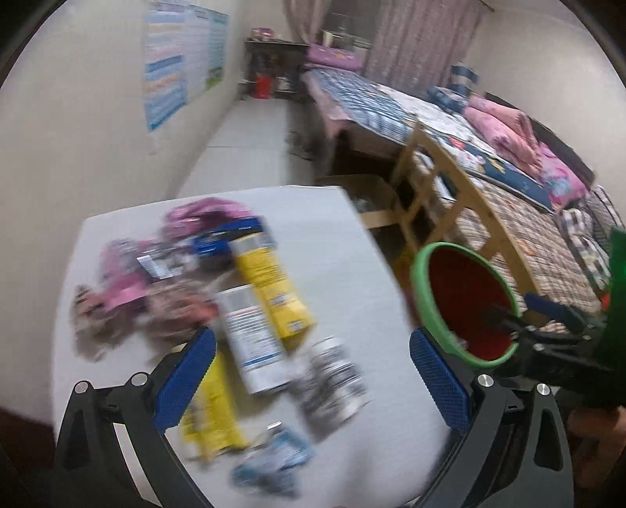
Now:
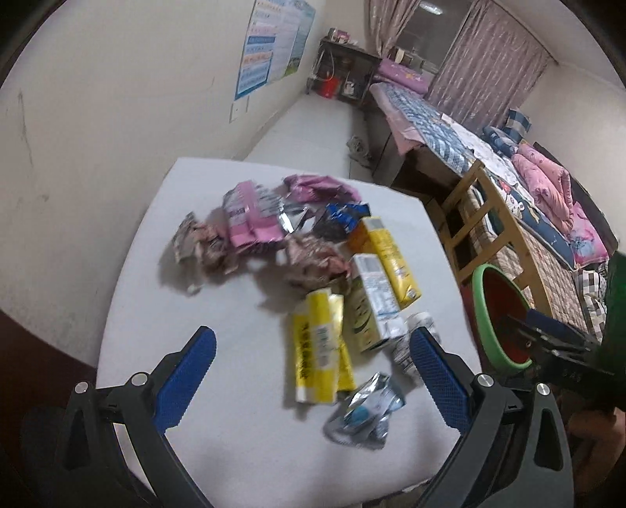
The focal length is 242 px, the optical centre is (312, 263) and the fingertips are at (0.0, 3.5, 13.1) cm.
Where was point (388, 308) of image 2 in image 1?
[263, 352]
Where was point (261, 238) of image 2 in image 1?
[128, 299]
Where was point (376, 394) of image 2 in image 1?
[263, 453]
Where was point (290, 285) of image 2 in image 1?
[164, 339]
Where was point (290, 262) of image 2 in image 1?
[153, 318]
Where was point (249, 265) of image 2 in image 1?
[137, 322]
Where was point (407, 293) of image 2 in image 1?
[291, 326]
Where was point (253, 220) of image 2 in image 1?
[121, 280]
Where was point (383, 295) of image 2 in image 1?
[255, 336]
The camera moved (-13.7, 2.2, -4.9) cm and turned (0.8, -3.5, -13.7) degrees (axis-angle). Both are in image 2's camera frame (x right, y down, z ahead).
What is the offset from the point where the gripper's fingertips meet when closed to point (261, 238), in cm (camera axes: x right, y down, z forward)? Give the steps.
Match in image 1: (128, 299)
Lens distortion: too large to triangulate
Depth ≈ 26.5 cm
Right of the camera = (x - centre x) × depth / focal length = (261 - 312) × 26.5 / 242 = -5.6 cm
Down from the camera = (y - centre y) × depth / focal length = (238 - 263) × 26.5 / 242 = -2.7 cm
Offset = (right, down, depth) - fingertips = (-5.6, -2.7, 26.5) - (0.0, 3.5, 13.1) = (-5.6, -6.2, 13.4) cm
Between the fingers? no
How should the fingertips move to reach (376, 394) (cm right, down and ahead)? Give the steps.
Match in image 1: (263, 453)
Lens distortion: too large to triangulate
Depth ≈ 21.1 cm
Right of the camera ≈ 6.4 cm
Down from the camera ≈ 13.2 cm
Offset = (right, down, depth) - fingertips = (6.4, 13.2, 21.1) - (0.0, 3.5, 13.1) = (6.4, 9.7, 8.0) cm
Between the fingers? no
